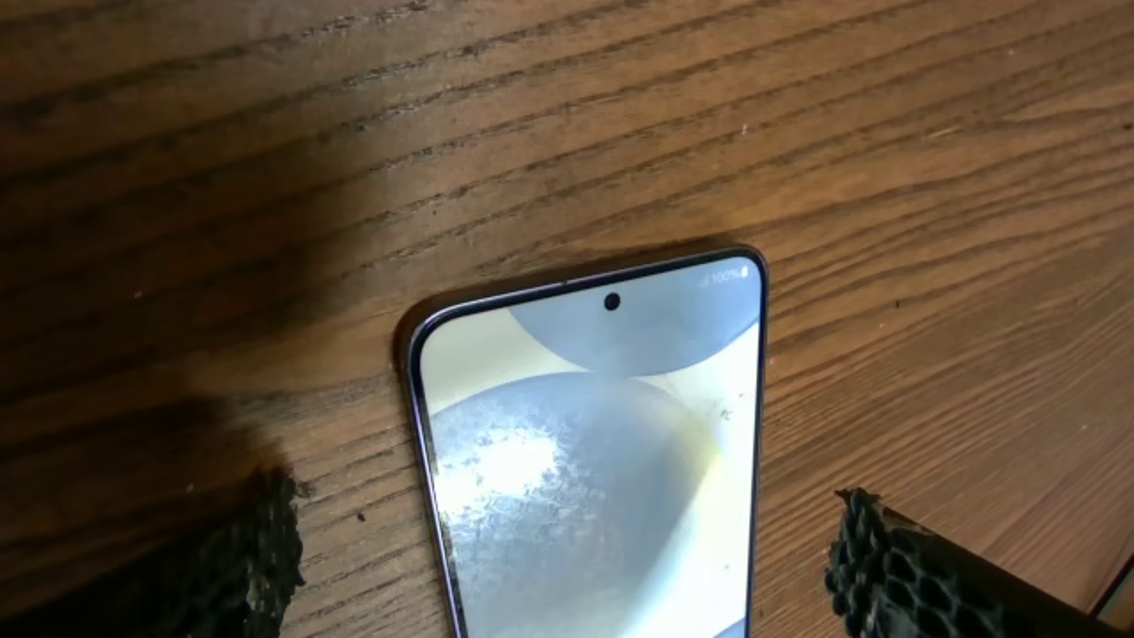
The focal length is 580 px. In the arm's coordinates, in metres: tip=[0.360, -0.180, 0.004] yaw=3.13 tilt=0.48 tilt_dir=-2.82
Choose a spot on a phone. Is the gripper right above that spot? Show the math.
Phone: at (585, 378)
Going straight down, the gripper lands at: (526, 475)
Error right in the image ~ 0.012 m
Error up in the image ~ 0.017 m
Image right, in the arm's axes = (cos(yaw), sin(yaw)) = (cos(3.13), sin(3.13)) = (-1.000, 0.012)
Image up, in the arm's axes = (-sin(yaw), cos(yaw)) = (-0.012, -1.000)
Move = error right * image right + error up * image up = 0.012 * (-1.000, 0.012) + 0.017 * (-0.012, -1.000) = (-0.012, -0.017) m
Target = tip + move = (0.360, -0.180) + (-0.012, -0.017) = (0.348, -0.197) m
Length of the move = sqrt((-0.012)**2 + (-0.017)**2) = 0.021 m
Lined up (within 0.02 m)? 0.021 >= 0.02, so no
